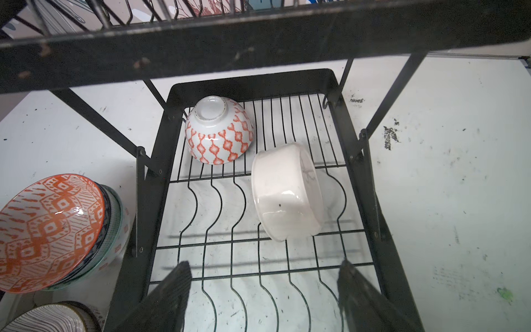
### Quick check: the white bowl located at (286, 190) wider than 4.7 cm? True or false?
true

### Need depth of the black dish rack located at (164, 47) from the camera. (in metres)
0.067 m

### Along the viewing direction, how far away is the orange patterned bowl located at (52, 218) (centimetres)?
24.3 cm

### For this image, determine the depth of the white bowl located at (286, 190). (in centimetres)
18.3 cm

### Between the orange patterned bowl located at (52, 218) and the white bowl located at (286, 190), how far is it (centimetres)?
30.8 cm

